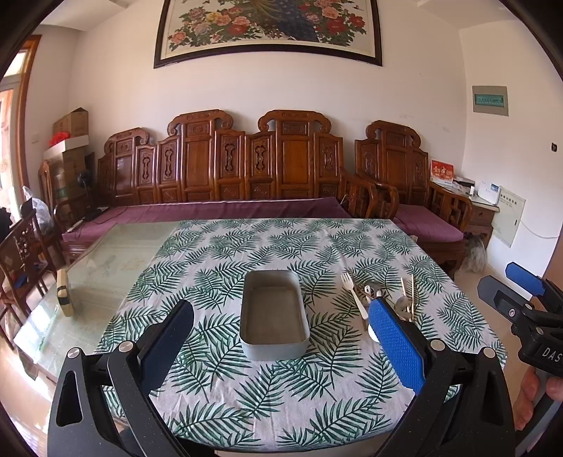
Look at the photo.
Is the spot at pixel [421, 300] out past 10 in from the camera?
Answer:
yes
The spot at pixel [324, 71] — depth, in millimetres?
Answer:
1229
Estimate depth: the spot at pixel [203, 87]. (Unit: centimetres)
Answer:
124.8
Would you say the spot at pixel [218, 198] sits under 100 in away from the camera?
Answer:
yes
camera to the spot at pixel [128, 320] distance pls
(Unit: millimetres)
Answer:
391
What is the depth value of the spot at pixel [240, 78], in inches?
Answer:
48.8
